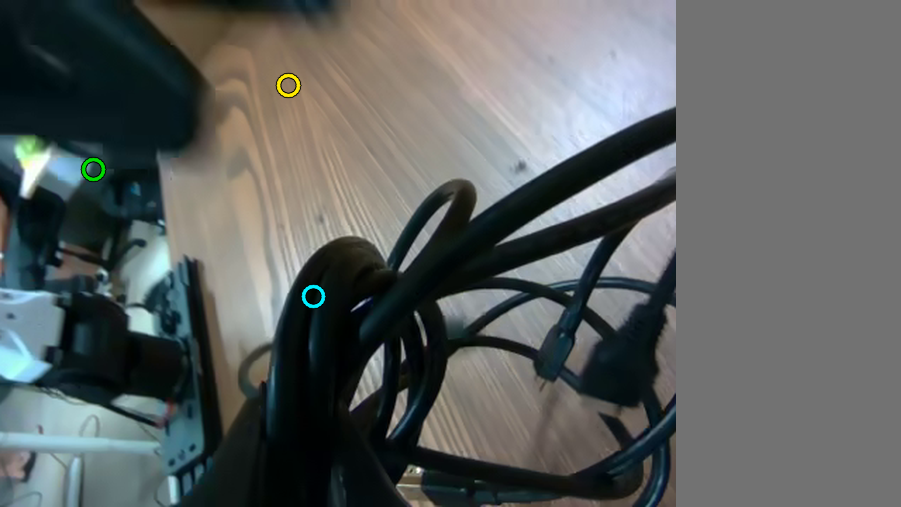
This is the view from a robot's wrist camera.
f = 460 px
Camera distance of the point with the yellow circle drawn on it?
Roughly 0.560 meters.

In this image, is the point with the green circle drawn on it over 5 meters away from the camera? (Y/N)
N

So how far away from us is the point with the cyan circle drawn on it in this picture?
0.092 meters from the camera.

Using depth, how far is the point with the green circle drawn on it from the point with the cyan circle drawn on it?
Roughly 2.613 meters in a straight line.

